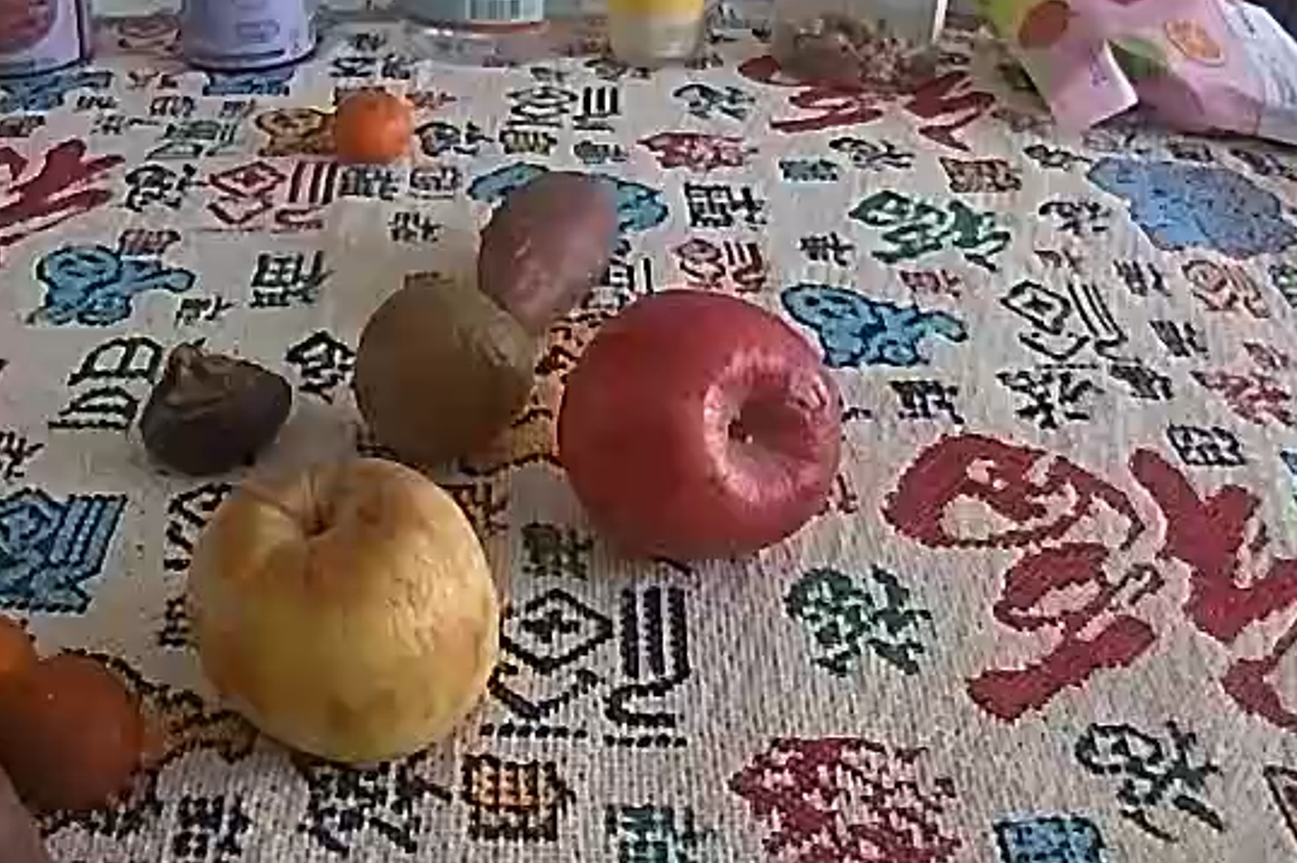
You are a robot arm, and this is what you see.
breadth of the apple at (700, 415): 0.068 m.
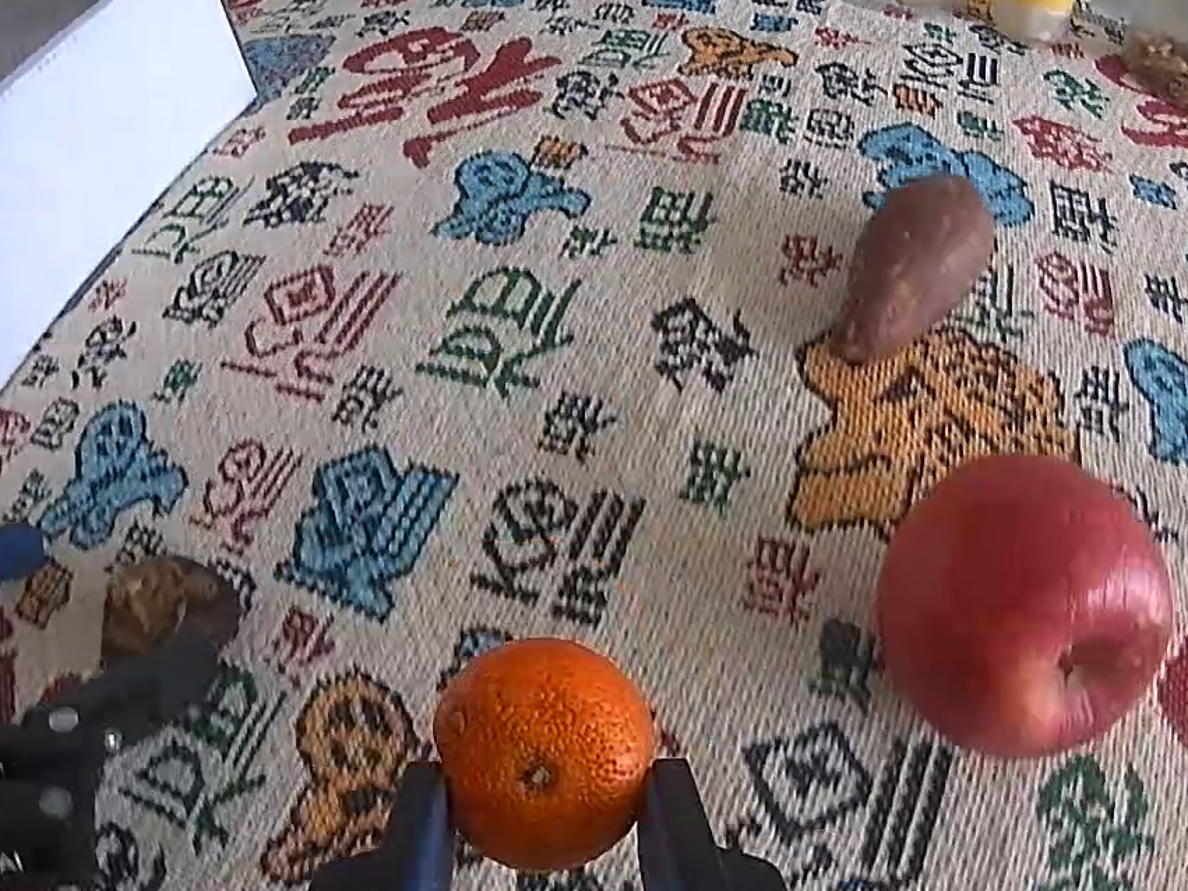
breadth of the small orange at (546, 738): 0.031 m.
